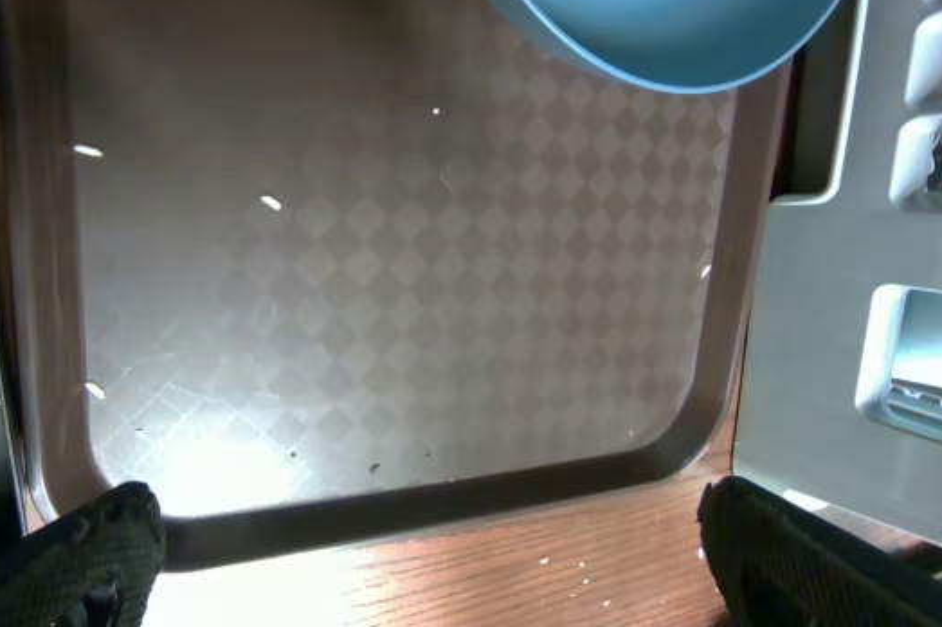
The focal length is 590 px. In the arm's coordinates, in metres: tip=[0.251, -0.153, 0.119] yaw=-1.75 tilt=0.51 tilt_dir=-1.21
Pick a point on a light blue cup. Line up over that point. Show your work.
Light blue cup: at (685, 35)
Spot straight below the gripper: (272, 333)
Offset right in the image ≈ 0.163 m
Offset up in the image ≈ 0.112 m
Image right, in the arm's axes = (cos(yaw), sin(yaw)) = (cos(-1.75), sin(-1.75)) = (-0.178, -0.984)
Image up, in the arm's axes = (-sin(yaw), cos(yaw)) = (0.984, -0.178)
Move = offset right × image right + offset up × image up = 0.163 × (-0.178, -0.984) + 0.112 × (0.984, -0.178) = (0.081, -0.180) m
New position = tip + move = (0.251, -0.153) + (0.081, -0.180) = (0.332, -0.333) m
Length of the move = √(0.081² + (-0.180)²) = 0.197 m
Lined up before moving (within 0.02 m)? 0.197 ≥ 0.02, so no
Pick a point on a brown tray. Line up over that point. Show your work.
Brown tray: at (413, 354)
Spot straight below the gripper: (272, 333)
Offset right in the image ≈ 0.054 m
Offset up in the image ≈ -0.014 m
Image right, in the arm's axes = (cos(yaw), sin(yaw)) = (cos(-1.75), sin(-1.75)) = (-0.178, -0.984)
Image up, in the arm's axes = (-sin(yaw), cos(yaw)) = (0.984, -0.178)
Move = offset right × image right + offset up × image up = 0.054 × (-0.178, -0.984) + (-0.014) × (0.984, -0.178) = (-0.023, -0.051) m
New position = tip + move = (0.251, -0.153) + (-0.023, -0.051) = (0.228, -0.204) m
Length of the move = √((-0.023)² + (-0.051)²) = 0.056 m
Lined up before moving (within 0.02 m)? 0.056 ≥ 0.02, so no
